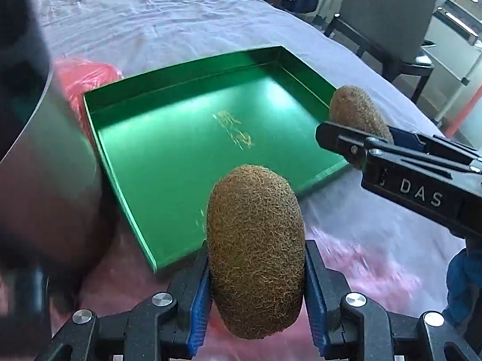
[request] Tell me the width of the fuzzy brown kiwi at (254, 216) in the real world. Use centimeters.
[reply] 3.6
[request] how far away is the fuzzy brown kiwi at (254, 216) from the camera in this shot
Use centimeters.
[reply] 9.7
